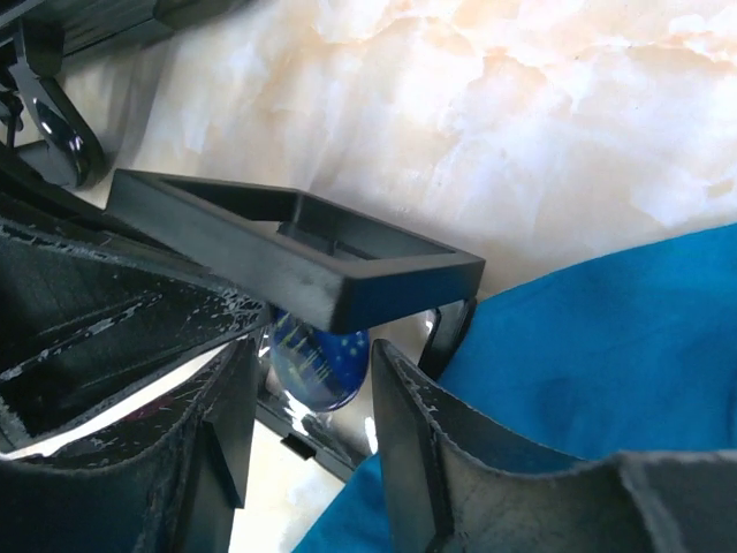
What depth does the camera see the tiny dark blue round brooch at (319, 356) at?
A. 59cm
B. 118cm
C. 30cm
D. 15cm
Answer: D
